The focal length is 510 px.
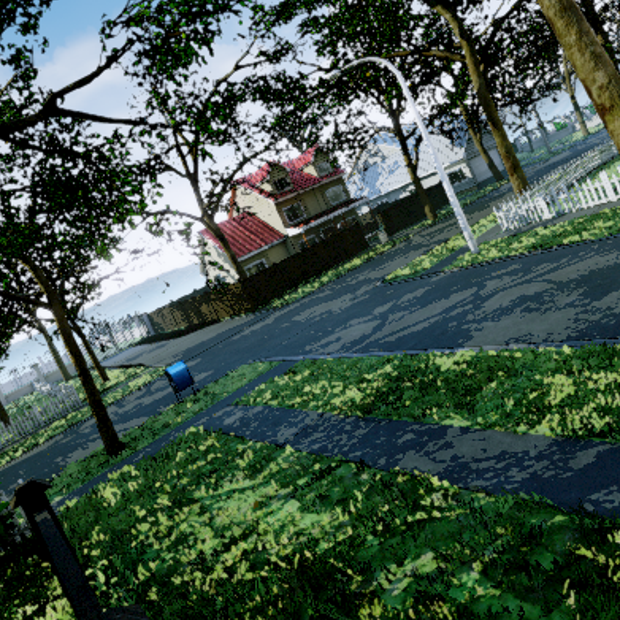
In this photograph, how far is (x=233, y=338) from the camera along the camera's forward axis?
26.0 m

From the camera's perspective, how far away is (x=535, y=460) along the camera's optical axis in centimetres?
650

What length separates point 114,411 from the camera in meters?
21.1

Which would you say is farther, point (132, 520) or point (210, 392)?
point (210, 392)

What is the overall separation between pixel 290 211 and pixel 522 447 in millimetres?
36312

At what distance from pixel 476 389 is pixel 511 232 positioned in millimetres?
13640

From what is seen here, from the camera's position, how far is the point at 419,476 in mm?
7181

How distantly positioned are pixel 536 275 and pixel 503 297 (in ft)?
4.67

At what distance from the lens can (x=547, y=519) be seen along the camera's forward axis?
218 inches

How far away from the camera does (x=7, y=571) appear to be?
367 inches

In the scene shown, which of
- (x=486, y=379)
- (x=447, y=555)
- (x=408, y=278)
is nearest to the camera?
(x=447, y=555)

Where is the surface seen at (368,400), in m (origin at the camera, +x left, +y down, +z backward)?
(-1.12, 1.77, -10.45)

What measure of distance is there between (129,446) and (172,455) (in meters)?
3.46

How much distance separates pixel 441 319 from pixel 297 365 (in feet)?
14.7

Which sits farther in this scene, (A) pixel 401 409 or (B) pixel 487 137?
(B) pixel 487 137

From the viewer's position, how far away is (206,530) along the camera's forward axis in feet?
26.1

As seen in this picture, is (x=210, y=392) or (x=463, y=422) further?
(x=210, y=392)

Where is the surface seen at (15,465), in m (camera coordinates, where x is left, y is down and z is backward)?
(11.51, 6.00, -19.37)

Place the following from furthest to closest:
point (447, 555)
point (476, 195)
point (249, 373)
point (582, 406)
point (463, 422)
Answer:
point (476, 195) > point (249, 373) > point (463, 422) > point (582, 406) > point (447, 555)

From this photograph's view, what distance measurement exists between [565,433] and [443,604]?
3013mm

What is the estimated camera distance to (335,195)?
146 feet

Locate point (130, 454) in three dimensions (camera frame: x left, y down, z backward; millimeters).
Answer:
(4989, 3942, -13988)

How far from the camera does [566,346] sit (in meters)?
9.14
